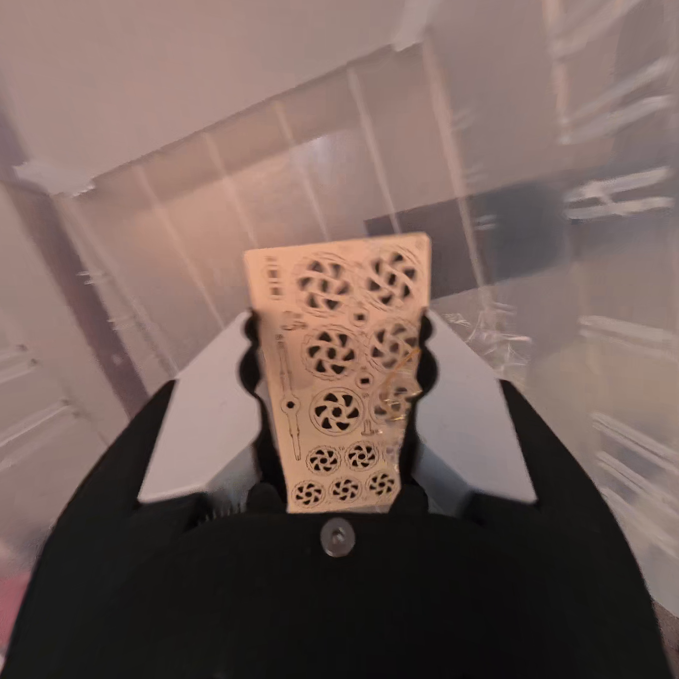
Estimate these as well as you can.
Camera-to-spot at (x=322, y=280) range? Answer in a sentence. -> The spot at (x=322, y=280) lies at roughly 12.2 centimeters from the camera.
ok so the spot at (x=12, y=305) and the spot at (x=497, y=61), which one is further away from the camera in this shot
Answer in a sentence. -> Between the spot at (x=12, y=305) and the spot at (x=497, y=61), the one lying at greater depth is the spot at (x=12, y=305).
Does the spot at (x=448, y=50) or the spot at (x=500, y=315) sit farther from the camera? Answer in a sentence. -> Of the pair the spot at (x=448, y=50) and the spot at (x=500, y=315), the one farther out is the spot at (x=500, y=315).
Check whether the distance from the camera to the spot at (x=404, y=386) is below 30 centimeters. -> Yes.
What's the camera's distance to the spot at (x=274, y=481)? Answer in a sentence. -> Along the camera's viewing axis, the spot at (x=274, y=481) is 15.1 centimeters out.
How distant is the spot at (x=497, y=61) from the spot at (x=274, y=481)? Answer in a sentence. -> distance from the spot at (x=274, y=481) to the spot at (x=497, y=61) is roughly 20.3 centimeters
Kindly provide the distance between the spot at (x=500, y=315) and the spot at (x=12, y=305). Answer in a sentence. -> As the crow flies, the spot at (x=500, y=315) to the spot at (x=12, y=305) is 25.2 centimeters.
